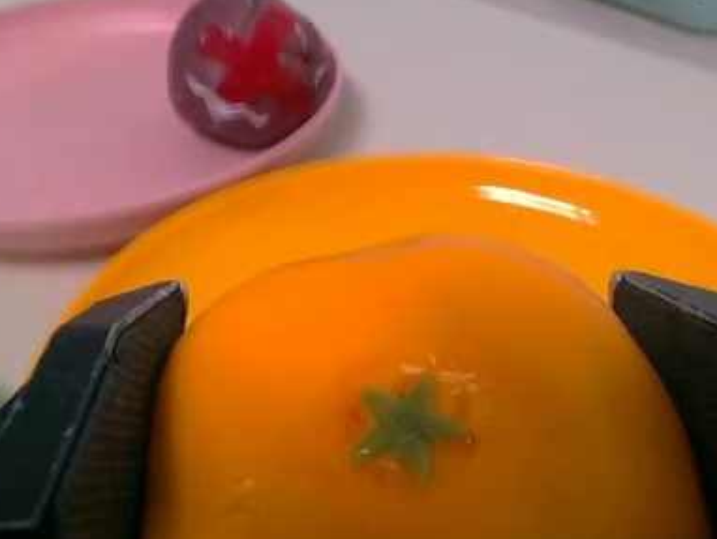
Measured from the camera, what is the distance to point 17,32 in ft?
1.10

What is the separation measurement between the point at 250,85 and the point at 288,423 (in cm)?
20.2

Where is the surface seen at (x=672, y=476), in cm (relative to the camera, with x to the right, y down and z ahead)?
(3.0, 2.0, 7.4)

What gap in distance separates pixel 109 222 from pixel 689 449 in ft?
0.58

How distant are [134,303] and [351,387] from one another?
29 millimetres

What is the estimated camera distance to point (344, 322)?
8.0 centimetres

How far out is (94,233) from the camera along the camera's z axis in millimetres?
218

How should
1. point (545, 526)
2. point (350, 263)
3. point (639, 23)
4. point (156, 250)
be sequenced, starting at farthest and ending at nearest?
point (639, 23) > point (156, 250) > point (350, 263) > point (545, 526)

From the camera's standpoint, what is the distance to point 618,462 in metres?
0.07

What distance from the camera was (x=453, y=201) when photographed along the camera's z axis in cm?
23.3

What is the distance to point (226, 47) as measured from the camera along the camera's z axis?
0.25 meters

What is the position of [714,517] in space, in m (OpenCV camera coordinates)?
(0.035, 0.024, 0.075)

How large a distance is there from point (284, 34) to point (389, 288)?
0.20 metres

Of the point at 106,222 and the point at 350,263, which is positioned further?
the point at 106,222

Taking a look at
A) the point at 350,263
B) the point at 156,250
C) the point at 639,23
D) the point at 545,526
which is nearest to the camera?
the point at 545,526

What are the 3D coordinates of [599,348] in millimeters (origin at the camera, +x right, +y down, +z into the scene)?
(25, 8, 80)

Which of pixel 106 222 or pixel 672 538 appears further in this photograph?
pixel 106 222

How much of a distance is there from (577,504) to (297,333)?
32 millimetres

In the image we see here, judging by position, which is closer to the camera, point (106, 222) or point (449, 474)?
point (449, 474)

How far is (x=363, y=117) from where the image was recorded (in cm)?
30.0

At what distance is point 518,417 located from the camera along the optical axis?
72 millimetres

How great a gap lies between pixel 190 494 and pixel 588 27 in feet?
1.19

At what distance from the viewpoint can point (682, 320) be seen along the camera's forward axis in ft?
0.27
